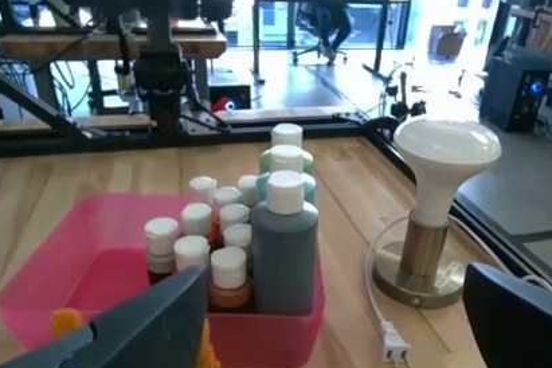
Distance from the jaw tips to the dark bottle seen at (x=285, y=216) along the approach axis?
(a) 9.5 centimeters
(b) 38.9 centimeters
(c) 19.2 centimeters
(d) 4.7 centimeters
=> c
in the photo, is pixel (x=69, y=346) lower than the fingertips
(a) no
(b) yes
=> b
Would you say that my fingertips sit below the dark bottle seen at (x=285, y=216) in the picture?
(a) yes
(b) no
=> a
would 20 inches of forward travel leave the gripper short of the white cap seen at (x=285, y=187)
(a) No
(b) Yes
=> a
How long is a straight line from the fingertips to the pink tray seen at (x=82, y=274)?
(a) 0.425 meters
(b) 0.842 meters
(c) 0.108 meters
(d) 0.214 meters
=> a
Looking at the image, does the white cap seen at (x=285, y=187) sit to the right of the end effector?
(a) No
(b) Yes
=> a
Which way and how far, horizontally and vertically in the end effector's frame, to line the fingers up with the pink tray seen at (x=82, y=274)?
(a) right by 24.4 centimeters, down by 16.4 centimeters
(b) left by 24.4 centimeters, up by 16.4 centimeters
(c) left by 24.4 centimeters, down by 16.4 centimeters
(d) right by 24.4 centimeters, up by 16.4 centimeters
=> c
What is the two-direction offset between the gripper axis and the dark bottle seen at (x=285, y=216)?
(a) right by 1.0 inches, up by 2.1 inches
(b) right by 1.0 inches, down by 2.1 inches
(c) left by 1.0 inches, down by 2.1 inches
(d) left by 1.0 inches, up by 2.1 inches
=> c
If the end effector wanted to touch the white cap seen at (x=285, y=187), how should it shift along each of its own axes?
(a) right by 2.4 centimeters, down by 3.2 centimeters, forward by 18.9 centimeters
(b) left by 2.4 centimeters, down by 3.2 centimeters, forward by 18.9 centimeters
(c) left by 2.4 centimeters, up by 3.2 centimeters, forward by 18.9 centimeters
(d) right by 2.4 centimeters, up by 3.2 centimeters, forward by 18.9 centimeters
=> b
